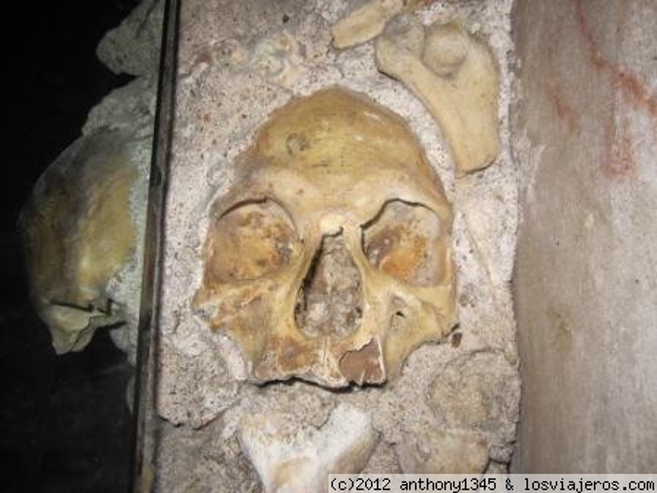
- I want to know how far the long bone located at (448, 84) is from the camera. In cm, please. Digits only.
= 36.2
